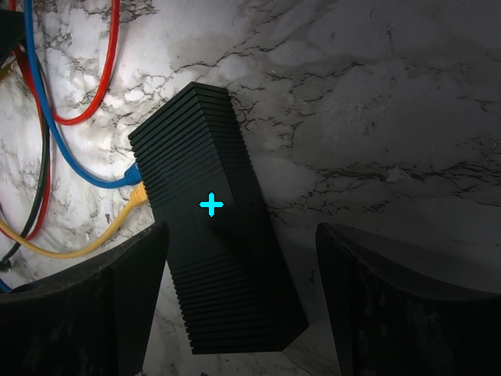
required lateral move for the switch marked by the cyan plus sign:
left
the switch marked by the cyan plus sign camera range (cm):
15.9
